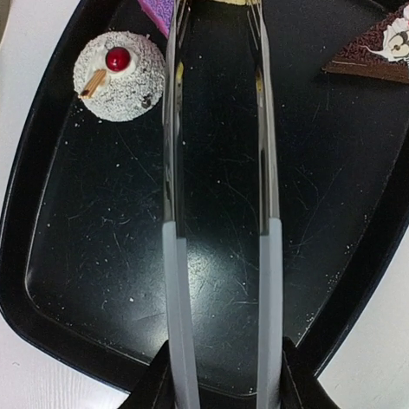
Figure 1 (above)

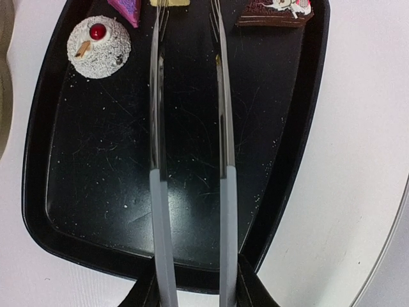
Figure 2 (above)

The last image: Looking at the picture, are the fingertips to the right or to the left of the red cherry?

right

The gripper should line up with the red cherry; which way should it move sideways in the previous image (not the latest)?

left

